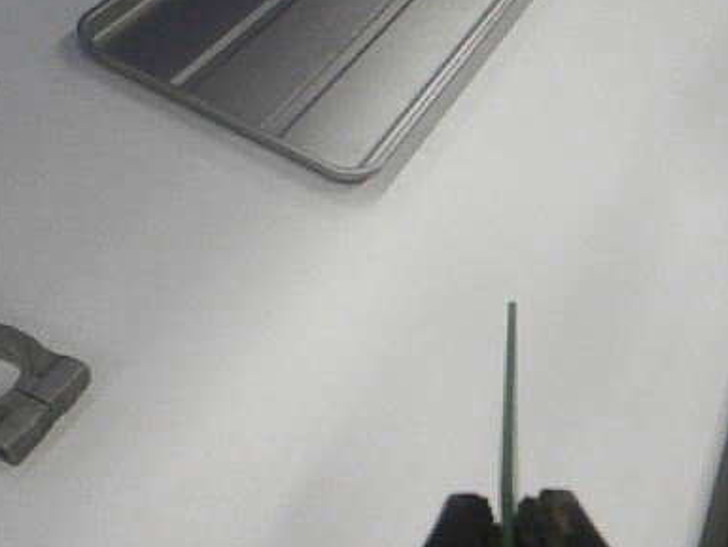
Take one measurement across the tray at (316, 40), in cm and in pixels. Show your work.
Real span ≈ 17.6 cm
Edge pixels: (95, 56), (471, 56)
Span in pixels = 471 − 95 = 376 px
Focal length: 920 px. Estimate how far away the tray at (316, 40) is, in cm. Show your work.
Distance = focal length × real span / span in pixels = 920 × 17.6 / 376 = 43.1 cm
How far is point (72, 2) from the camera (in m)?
0.43
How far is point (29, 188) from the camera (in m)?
0.36
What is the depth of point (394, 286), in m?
0.38
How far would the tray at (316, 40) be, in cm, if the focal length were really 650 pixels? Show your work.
Distance = focal length × real span / span in pixels = 650 × 17.6 / 376 = 30.4 cm
